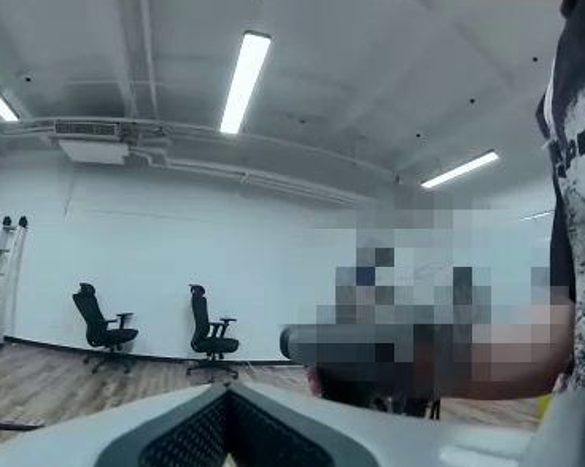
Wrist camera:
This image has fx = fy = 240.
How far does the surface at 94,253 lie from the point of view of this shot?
8.3ft.
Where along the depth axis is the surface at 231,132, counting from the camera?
8.2ft.
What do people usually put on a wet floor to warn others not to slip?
A caution sign
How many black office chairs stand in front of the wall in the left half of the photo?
There are two black office chairs.
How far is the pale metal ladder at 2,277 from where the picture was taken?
5.6ft.
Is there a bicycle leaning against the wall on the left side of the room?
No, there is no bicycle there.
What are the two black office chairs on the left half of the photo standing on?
The wood-look floor
